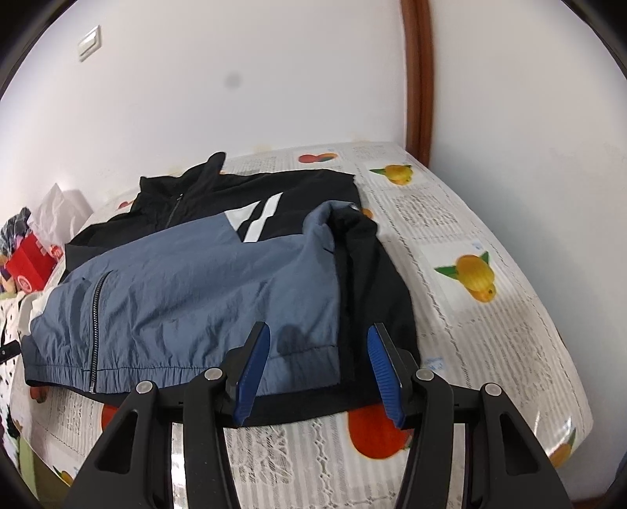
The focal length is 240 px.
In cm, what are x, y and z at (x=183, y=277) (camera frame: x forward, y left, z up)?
(18.6, 11.4, -1.2)

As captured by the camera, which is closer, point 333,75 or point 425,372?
point 425,372

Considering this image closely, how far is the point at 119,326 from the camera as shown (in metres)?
0.165

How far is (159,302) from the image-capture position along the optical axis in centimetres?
17.5

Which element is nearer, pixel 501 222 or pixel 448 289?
pixel 448 289

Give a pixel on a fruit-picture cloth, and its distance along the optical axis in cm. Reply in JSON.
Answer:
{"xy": [490, 251], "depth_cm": 24.8}

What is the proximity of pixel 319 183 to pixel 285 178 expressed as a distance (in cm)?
6.5

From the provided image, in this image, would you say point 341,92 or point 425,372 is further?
point 341,92

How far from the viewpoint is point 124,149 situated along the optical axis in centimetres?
43.9

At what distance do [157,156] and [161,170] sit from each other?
0.044 metres

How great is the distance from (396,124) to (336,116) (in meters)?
0.160

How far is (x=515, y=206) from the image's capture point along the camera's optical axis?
0.291 metres

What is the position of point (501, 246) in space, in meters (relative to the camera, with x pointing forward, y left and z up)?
(0.252, -0.248, 0.024)

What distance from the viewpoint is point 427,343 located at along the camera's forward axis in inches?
7.13

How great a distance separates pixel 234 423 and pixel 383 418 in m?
0.123

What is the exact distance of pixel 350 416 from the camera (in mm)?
143

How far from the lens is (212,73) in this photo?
1.257 feet

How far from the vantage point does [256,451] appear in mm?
127
